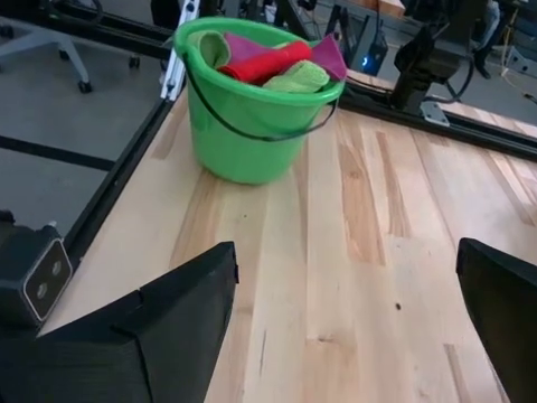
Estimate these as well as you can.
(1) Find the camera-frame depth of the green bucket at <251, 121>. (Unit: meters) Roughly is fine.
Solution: Estimated at 0.32 m.
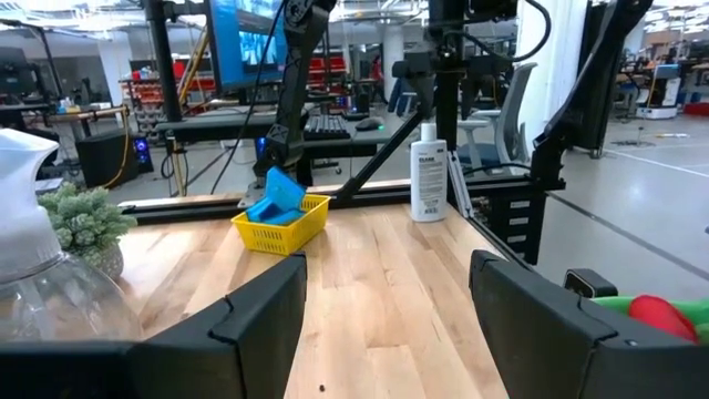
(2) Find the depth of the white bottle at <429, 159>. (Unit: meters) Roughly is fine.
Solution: Estimated at 0.66 m.
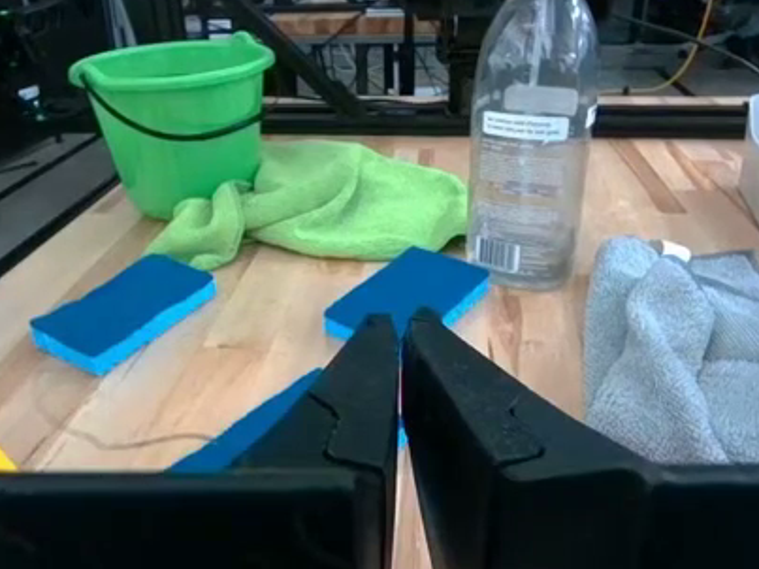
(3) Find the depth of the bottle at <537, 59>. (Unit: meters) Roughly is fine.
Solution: Estimated at 0.36 m.
